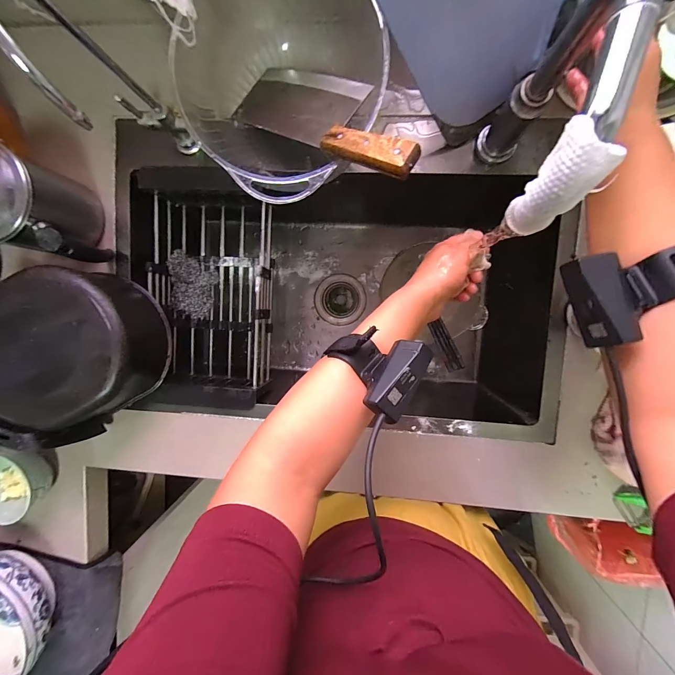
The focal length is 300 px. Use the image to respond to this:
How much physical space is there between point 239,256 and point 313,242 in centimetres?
17.0

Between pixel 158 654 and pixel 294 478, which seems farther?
pixel 294 478

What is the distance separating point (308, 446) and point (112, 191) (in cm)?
50.1

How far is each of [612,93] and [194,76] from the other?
499mm

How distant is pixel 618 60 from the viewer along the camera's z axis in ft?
0.583

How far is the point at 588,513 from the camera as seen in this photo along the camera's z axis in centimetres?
43.1

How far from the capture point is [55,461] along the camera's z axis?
50.1 cm

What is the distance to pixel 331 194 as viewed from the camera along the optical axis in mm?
602

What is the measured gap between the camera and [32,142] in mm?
476

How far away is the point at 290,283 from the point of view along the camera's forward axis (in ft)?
2.155

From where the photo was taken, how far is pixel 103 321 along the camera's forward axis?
373 millimetres

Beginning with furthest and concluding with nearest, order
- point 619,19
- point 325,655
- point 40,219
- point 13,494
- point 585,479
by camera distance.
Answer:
1. point 13,494
2. point 585,479
3. point 40,219
4. point 325,655
5. point 619,19

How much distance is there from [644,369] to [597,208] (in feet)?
0.479

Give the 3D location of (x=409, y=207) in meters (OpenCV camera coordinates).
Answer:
(0.136, -0.247, 0.577)

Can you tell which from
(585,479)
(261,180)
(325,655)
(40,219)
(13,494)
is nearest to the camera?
(325,655)

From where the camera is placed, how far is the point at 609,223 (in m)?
0.257

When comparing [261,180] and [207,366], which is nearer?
[261,180]

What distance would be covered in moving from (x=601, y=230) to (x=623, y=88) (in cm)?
11.8

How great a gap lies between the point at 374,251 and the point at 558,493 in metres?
0.515

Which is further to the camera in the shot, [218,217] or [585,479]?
[218,217]

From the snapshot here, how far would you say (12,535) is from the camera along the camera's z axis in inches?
20.02

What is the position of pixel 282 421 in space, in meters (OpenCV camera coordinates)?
(-0.043, 0.066, 0.240)

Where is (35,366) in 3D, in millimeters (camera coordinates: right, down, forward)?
(-376, 36, 378)
